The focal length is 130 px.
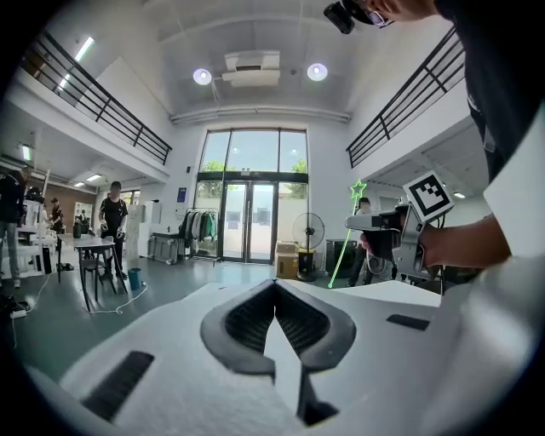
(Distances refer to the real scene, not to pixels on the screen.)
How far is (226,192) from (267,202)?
4.474 ft

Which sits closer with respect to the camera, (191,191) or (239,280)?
(239,280)

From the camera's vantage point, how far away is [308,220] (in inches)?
133.33

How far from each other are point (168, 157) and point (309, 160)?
4.949 m

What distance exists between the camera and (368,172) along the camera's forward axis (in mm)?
2745

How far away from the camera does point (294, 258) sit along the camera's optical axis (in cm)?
294.3

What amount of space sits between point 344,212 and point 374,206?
116.1cm

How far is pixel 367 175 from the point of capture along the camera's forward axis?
2.796m

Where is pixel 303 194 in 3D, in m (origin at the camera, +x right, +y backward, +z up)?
(0.964, -4.015, 0.739)

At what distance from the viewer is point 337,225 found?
3603 millimetres

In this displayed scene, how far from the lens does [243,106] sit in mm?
3396

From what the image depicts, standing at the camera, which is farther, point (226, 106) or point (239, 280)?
point (226, 106)

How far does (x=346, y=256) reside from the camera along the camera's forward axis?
2.936 metres

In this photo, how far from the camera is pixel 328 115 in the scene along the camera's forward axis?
3.600m

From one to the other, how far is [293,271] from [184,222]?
318.6 cm

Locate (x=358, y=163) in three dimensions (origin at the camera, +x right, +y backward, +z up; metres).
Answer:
(2.618, -3.400, 1.666)

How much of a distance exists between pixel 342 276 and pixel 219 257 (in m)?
3.426

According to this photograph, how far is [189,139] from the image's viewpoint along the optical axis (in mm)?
3732

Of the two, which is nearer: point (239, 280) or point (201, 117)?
point (239, 280)

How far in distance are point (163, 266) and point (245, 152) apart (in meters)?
4.183

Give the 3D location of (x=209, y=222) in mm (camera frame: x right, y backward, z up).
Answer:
(-1706, -3210, -134)
